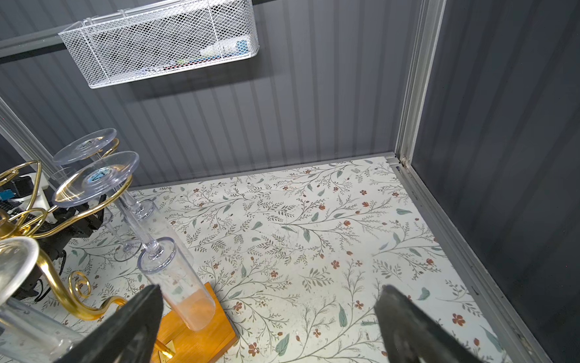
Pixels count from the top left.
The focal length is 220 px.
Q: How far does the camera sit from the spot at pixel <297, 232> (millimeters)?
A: 540 mm.
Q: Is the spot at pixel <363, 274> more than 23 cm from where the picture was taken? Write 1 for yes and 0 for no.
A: 1
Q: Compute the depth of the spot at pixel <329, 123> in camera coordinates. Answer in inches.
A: 26.6 in.
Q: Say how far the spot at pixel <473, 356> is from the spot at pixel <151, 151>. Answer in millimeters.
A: 844 mm.
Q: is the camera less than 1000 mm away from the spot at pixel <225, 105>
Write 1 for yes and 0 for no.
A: 1
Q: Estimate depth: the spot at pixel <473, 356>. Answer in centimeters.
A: 6.8 cm.
